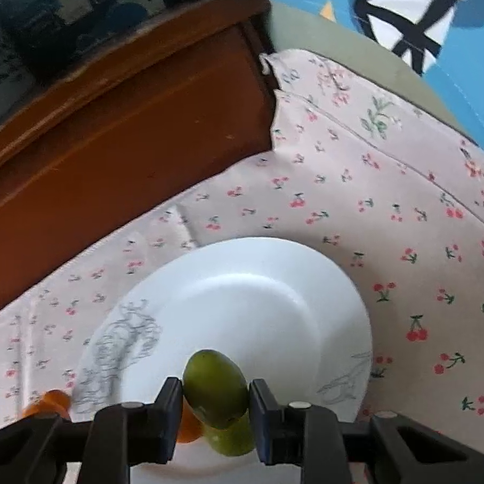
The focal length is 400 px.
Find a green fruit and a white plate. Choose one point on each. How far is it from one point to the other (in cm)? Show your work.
Green fruit: at (214, 382), depth: about 13.8 cm
White plate: at (267, 303), depth: about 25.6 cm
Offset across the image: about 4.3 cm
Depth offset = 25.6 - 13.8 = 11.8 cm
Distance = sqrt(offset across the image^2 + depth offset^2) = sqrt(4.3^2 + 11.8^2) = 12.6 cm
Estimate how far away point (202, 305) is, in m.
0.281
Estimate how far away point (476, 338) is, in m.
0.177
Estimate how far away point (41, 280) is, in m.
0.412
